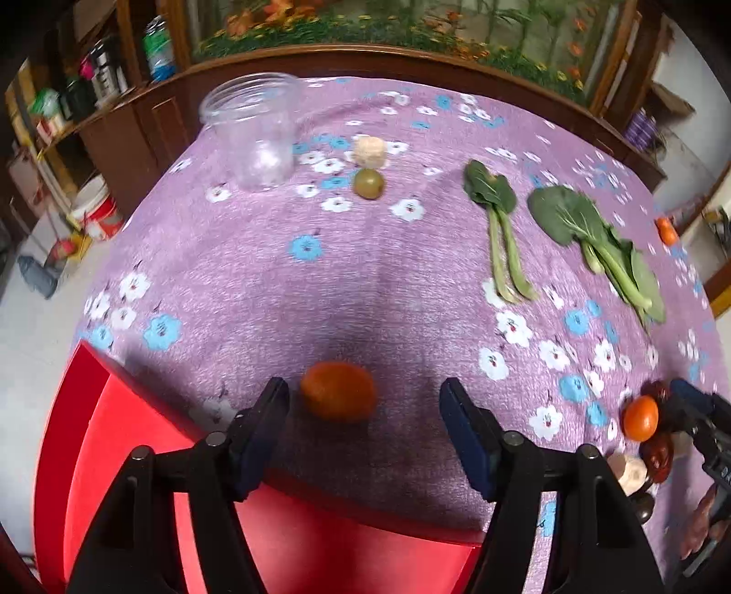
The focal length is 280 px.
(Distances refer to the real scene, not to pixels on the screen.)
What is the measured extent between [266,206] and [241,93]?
9.5 cm

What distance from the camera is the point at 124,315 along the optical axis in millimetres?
141

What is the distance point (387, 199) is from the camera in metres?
0.205

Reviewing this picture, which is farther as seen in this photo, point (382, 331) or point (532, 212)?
point (532, 212)

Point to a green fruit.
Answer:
(368, 183)

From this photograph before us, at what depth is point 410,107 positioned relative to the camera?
12.07 inches

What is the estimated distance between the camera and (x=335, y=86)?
324 mm

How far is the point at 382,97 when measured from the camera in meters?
0.302

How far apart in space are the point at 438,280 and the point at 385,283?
1.37 inches

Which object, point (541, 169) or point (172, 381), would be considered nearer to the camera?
point (172, 381)

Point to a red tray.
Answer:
[114,425]

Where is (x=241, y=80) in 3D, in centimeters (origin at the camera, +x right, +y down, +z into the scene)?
(-9.7, -17.9, 15.0)

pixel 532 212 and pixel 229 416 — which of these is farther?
pixel 532 212

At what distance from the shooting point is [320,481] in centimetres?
11.5

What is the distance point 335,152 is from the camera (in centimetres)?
23.7

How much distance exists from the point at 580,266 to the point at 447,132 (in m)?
0.216

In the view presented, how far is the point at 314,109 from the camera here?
0.279 m

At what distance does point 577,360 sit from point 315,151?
11.07 inches

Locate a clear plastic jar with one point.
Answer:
[256,128]

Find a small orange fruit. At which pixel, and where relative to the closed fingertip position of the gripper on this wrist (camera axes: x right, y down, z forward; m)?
(339, 391), offset (-0.010, -0.002, -0.022)

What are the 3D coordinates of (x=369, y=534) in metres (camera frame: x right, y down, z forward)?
(0.002, 0.085, 0.080)
